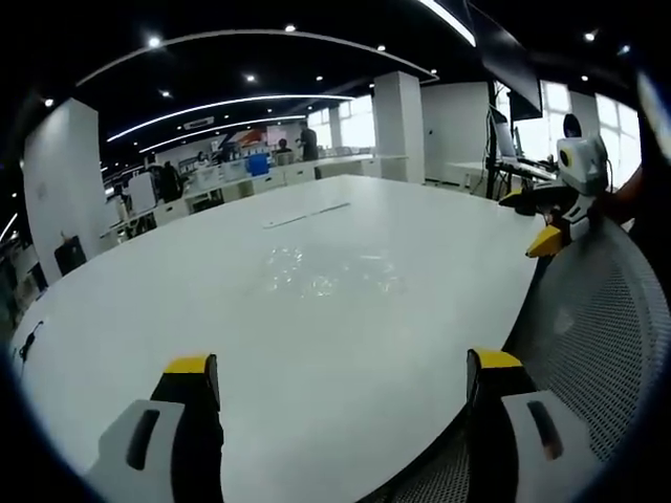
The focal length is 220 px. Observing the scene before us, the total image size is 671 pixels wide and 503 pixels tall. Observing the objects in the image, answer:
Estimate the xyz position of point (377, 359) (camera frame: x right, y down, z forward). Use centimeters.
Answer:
(3.8, 11.1, 20.7)

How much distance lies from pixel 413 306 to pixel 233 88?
19.299 feet

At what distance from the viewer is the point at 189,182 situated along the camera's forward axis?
2.123 metres

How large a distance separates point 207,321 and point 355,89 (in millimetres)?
6630

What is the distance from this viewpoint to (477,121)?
11.848 feet

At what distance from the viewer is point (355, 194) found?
87.0cm

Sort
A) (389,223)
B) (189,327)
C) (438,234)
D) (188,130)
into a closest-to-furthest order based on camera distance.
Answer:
1. (189,327)
2. (438,234)
3. (389,223)
4. (188,130)

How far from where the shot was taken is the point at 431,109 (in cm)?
437.5

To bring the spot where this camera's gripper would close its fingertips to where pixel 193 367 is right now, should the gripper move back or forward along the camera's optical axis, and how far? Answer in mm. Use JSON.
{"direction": "back", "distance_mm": 50}

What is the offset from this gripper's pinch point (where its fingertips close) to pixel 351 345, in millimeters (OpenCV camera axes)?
(15, 53, 105)

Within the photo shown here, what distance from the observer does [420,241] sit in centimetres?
44.0

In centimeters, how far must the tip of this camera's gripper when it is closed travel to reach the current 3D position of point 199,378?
8.0

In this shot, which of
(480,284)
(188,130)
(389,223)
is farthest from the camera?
(188,130)

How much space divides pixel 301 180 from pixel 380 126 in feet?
10.053

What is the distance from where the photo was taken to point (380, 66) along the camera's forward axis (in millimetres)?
3762

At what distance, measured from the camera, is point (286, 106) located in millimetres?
5746

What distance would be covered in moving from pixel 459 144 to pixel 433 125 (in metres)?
0.864

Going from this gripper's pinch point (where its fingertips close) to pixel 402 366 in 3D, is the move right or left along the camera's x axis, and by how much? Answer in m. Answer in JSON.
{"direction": "right", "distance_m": 0.064}

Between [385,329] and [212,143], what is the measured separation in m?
7.072

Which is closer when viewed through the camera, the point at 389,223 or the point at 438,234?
the point at 438,234

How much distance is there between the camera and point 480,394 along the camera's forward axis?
2.39 inches

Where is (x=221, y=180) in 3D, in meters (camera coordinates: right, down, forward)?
(-1.392, -0.831, 2.236)

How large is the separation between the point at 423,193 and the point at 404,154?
406.7 cm

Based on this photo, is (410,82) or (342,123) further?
(342,123)

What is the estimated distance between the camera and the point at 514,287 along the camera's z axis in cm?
26.7

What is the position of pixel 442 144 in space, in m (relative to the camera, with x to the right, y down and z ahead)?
(2.491, -2.619, 4.522)
